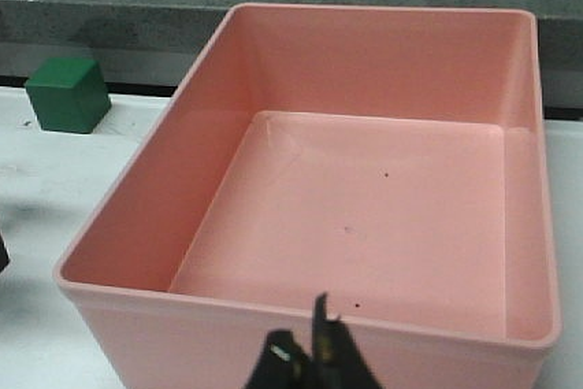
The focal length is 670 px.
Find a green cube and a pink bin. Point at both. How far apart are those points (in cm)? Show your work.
Green cube: at (69, 95), depth ≈ 58.7 cm
Pink bin: at (348, 152), depth ≈ 55.8 cm
Gap in the image plane ≈ 24.6 cm
Depth gap = 58.7 - 55.8 = 2.9 cm
Straight-line distance = √(gap in the image plane² + depth gap²) = √(24.6² + 2.9²) = 24.8 cm
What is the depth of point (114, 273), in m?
0.386
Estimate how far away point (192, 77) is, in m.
0.474
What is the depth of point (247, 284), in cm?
45.3
